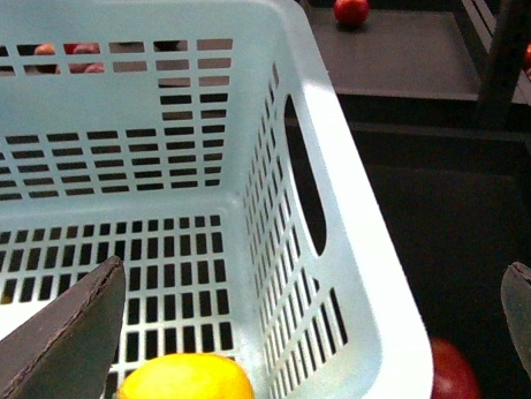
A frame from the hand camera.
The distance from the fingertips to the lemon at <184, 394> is 196 millimeters.
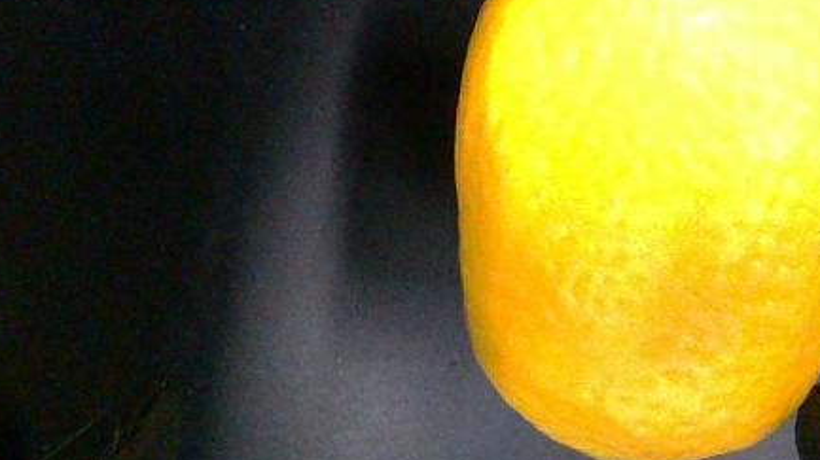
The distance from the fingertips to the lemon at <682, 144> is 43 millimeters.
